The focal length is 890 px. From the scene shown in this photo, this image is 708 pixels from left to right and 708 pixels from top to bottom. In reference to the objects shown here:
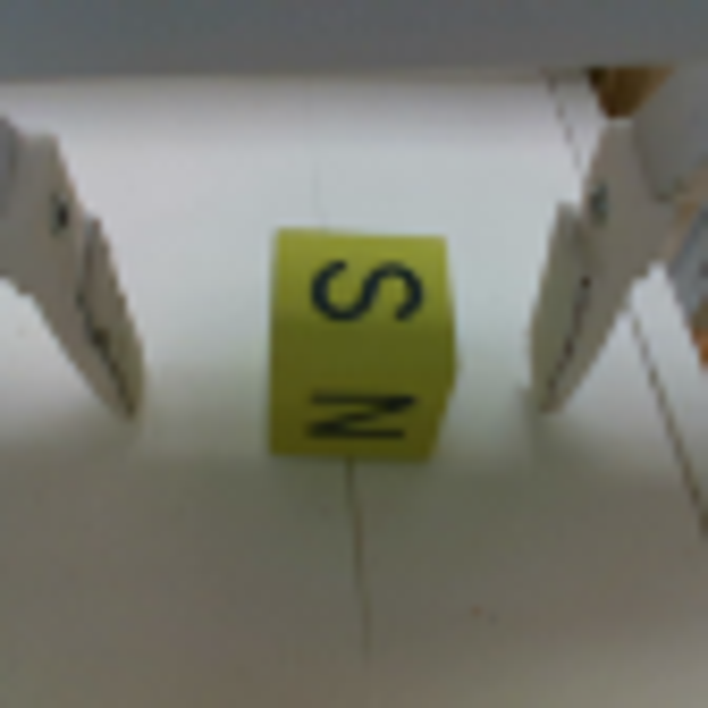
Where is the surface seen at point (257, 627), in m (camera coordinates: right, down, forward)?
(-0.019, 0.048, 0.157)

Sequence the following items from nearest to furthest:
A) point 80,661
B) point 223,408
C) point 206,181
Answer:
point 80,661, point 223,408, point 206,181

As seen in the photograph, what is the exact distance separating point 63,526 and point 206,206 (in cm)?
8.4

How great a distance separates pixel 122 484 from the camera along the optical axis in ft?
0.558

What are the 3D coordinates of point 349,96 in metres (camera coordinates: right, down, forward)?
(-0.003, -0.070, 0.239)

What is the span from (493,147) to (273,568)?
128mm

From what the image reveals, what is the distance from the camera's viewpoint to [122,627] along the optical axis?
0.154m

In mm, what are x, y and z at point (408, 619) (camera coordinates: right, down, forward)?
(8, 48, 160)

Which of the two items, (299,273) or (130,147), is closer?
(299,273)

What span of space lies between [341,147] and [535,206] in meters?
0.052

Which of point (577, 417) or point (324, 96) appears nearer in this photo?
point (577, 417)

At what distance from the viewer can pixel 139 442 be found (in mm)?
176

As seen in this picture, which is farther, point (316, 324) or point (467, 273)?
point (467, 273)

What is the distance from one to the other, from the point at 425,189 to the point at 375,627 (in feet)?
0.366

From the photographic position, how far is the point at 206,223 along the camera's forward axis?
0.209m

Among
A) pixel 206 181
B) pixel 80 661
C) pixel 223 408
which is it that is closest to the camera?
pixel 80 661

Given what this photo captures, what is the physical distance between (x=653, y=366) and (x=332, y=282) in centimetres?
8.6

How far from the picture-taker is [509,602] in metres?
0.164

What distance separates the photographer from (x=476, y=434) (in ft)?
0.608

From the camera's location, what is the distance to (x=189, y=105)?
0.230 m

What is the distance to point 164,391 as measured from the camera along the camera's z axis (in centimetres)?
18.3

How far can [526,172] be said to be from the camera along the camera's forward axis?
230 millimetres

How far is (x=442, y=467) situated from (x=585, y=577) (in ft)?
0.112
